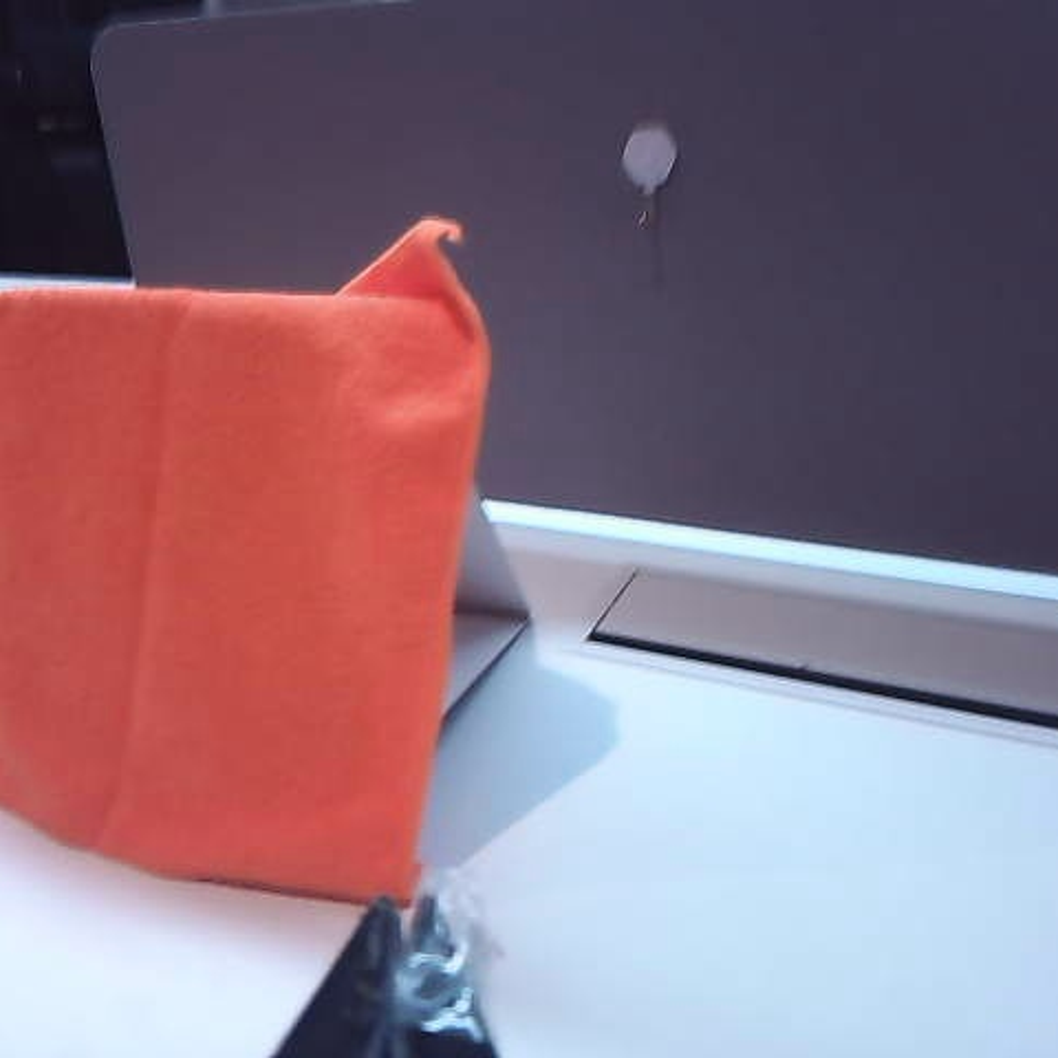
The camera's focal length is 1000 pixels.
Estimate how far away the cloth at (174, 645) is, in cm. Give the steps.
True size ≈ 24.5 cm
Opposite edges: (168, 873), (185, 289)
Size in pixels = √((185 − 168)² + (873 − 289)²) = 584 px
Depth = focal length × true size / size in pixels = 1000 × 24.5 / 584 = 42.0 cm
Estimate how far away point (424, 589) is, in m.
0.384
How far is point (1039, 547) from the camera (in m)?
0.581
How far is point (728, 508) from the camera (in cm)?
65.1
